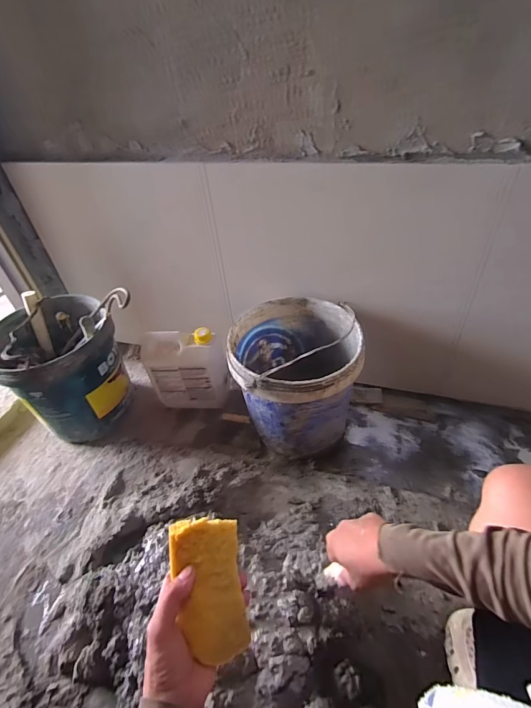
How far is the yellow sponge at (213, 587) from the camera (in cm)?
40.2
